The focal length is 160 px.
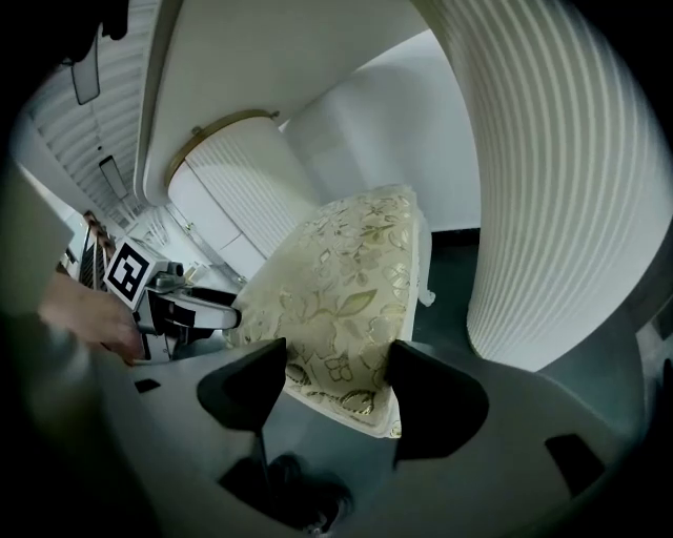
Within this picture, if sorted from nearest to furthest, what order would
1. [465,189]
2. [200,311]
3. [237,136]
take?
1. [200,311]
2. [237,136]
3. [465,189]

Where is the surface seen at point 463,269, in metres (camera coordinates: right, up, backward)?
(0.472, -0.013, -0.498)

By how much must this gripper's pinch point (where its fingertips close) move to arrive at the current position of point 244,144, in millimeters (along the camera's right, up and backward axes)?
(-203, 332, -175)

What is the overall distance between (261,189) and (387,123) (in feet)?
1.469

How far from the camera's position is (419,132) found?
37.8 cm

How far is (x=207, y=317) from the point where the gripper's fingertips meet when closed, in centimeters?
14.2

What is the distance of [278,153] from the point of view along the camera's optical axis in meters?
0.352

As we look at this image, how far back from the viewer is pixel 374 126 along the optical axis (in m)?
0.422

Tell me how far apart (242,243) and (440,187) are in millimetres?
654

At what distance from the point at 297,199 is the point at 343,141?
0.331m

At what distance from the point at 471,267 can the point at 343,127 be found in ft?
2.267

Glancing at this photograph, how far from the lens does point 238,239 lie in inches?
14.13

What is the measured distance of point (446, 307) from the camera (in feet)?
1.459

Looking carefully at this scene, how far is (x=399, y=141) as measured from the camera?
0.427m

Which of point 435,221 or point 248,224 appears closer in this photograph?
point 248,224

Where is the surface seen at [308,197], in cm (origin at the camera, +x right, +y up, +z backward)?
(-7.8, 19.9, -43.2)

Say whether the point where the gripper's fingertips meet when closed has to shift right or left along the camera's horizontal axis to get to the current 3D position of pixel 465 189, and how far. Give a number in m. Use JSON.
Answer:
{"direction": "right", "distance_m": 0.453}

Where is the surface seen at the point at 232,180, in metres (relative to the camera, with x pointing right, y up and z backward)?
(-0.230, 0.192, -0.293)

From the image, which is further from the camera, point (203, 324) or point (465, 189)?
point (465, 189)

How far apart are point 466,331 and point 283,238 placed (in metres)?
0.571

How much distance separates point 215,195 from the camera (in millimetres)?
290

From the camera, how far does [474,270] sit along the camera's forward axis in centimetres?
46.8

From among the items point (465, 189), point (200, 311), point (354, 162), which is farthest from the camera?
point (354, 162)

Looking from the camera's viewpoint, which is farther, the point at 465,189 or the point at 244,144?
the point at 465,189

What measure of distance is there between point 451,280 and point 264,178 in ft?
2.174

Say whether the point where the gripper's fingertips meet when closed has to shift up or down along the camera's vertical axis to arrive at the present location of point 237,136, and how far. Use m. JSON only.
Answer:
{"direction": "up", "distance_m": 0.348}

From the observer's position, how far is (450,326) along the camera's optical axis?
398mm
